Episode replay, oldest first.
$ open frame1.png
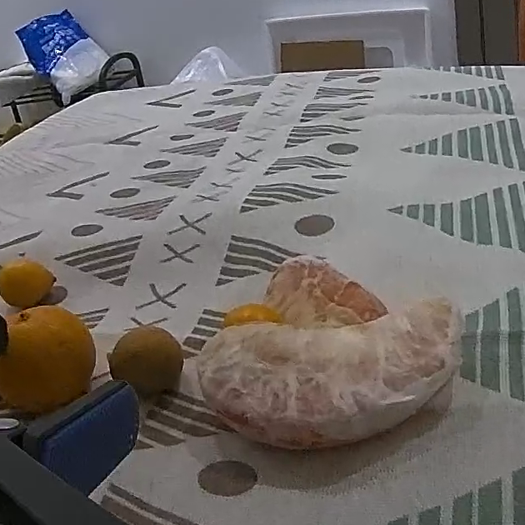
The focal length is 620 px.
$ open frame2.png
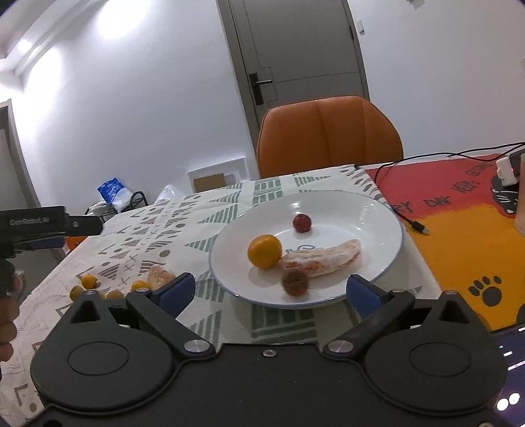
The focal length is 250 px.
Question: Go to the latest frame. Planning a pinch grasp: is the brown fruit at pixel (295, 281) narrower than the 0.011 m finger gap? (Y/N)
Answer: N

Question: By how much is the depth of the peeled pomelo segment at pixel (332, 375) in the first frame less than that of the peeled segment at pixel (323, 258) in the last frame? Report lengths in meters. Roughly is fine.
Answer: 0.04 m

